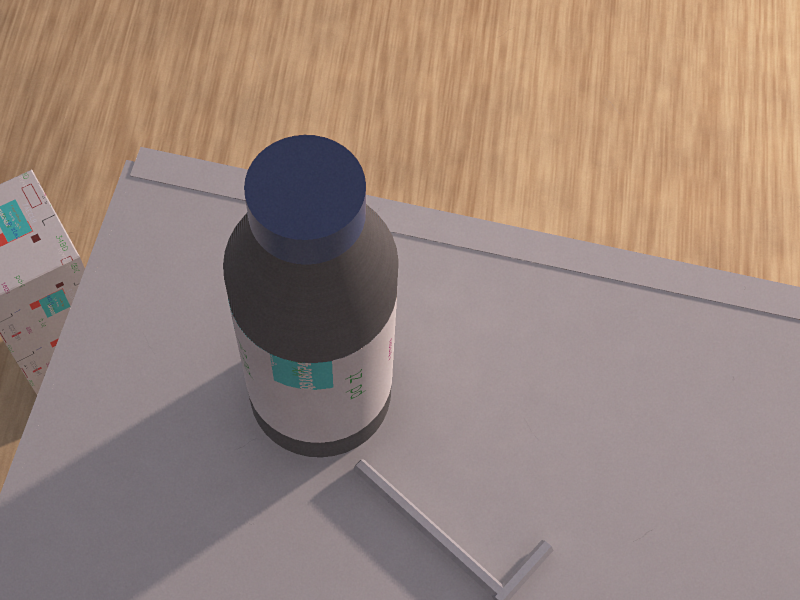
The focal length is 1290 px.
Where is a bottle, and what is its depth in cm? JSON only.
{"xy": [313, 298], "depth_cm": 33.4}
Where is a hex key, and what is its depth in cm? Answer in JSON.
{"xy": [451, 545], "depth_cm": 41.3}
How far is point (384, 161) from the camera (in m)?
1.083
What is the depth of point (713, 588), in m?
0.414
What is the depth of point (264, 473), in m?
0.426
